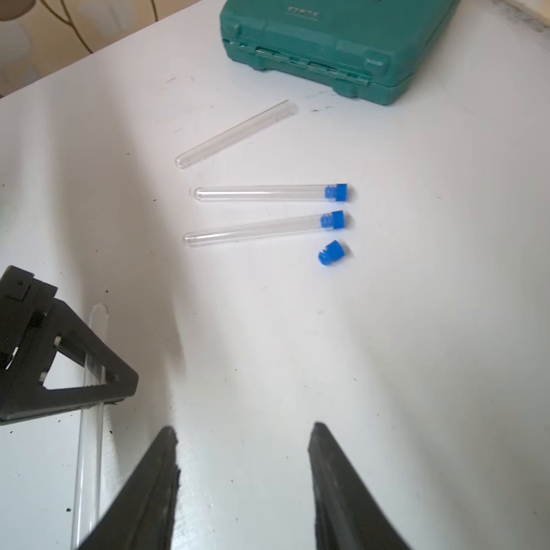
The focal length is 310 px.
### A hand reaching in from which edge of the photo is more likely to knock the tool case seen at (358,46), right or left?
Right

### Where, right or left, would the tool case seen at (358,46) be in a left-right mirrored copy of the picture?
Left

